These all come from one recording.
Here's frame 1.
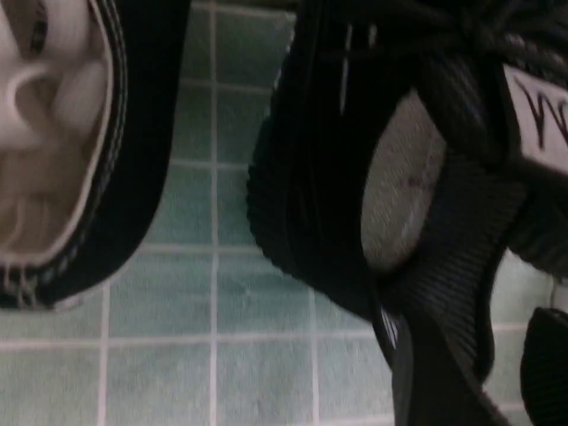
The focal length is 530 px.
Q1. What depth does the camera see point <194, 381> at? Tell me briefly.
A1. Looks like 248 millimeters.

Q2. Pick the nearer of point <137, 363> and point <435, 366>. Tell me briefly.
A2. It looks like point <435, 366> is nearer.

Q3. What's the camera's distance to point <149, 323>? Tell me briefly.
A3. 247 millimeters, roughly.

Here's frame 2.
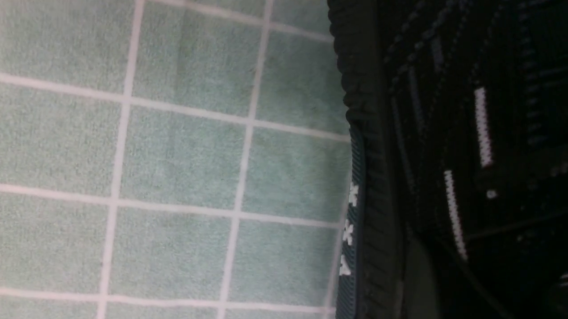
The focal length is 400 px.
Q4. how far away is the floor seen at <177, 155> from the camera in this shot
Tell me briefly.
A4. 167 millimeters.

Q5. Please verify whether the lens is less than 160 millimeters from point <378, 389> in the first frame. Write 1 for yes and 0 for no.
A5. 0

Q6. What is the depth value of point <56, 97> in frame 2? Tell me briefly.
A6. Depth: 154 millimeters.

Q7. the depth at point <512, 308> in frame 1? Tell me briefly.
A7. 316 millimeters.

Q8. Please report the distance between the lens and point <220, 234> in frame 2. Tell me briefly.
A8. Roughly 174 millimeters from the viewpoint.

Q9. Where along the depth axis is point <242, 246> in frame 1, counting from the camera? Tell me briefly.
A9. 268 millimeters or so.

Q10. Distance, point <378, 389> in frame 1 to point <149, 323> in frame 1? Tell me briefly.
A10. It comes to 119 millimeters.

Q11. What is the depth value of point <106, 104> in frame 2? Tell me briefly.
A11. Approximately 159 millimeters.

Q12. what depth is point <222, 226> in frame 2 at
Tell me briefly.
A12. Maybe 174 millimeters.

